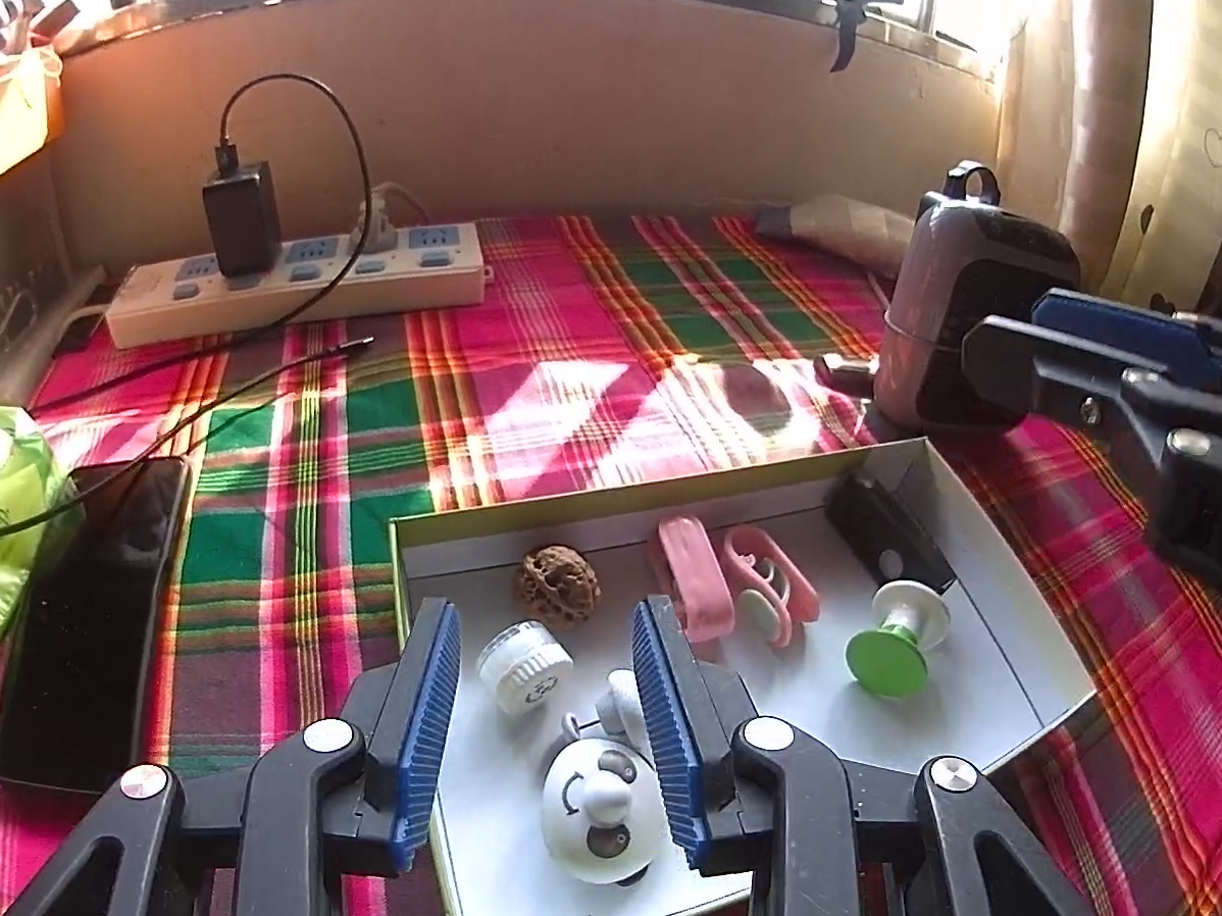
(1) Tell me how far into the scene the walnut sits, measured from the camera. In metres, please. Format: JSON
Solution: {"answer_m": 0.206}
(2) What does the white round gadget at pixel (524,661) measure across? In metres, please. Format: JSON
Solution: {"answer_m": 0.026}
